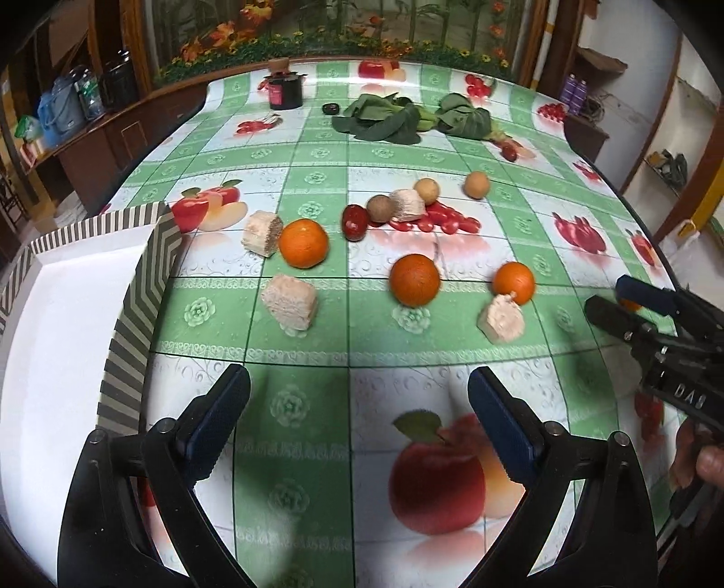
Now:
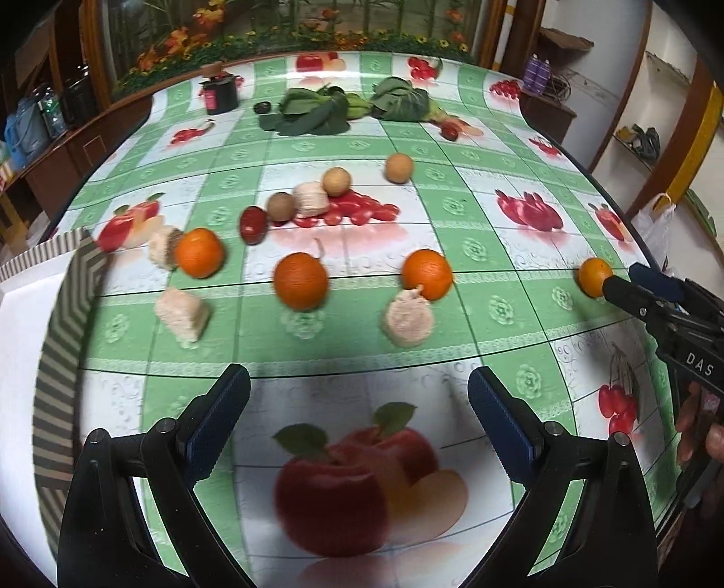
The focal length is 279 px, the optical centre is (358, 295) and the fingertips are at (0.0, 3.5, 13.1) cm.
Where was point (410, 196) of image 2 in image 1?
[486, 211]
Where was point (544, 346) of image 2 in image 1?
[596, 352]
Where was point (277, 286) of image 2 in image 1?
[392, 283]
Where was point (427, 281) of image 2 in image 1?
[519, 289]
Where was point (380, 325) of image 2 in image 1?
[477, 324]
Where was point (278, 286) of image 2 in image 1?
[396, 283]
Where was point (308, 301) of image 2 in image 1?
[422, 299]
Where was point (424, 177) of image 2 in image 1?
[495, 196]
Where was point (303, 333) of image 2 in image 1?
[413, 327]
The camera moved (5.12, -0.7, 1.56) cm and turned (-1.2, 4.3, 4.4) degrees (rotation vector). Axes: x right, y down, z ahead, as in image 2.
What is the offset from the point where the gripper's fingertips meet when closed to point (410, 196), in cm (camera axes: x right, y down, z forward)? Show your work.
Same point in image 1: (486, 211)
Lens distortion: too large to triangulate
Depth by eye ≈ 22.2 cm
Right of the camera ≈ 4.3 cm
Down from the camera ≈ -8.4 cm
Offset = (right, down, depth) - fingertips = (4.3, -8.4, 22.2) - (0.0, 3.5, 13.1) = (4.3, -11.9, 9.1) cm
Between the fingers? no
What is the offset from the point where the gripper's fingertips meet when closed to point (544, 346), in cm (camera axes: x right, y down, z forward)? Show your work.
Same point in image 1: (596, 352)
Lens distortion: too large to triangulate
Depth by eye ≈ 15.3 cm
Right of the camera ≈ 12.3 cm
Down from the camera ≈ 3.4 cm
Offset = (right, down, depth) - fingertips = (12.3, 3.4, 15.3) - (0.0, 3.5, 13.1) = (12.3, -0.1, 2.2) cm
Between the fingers? no
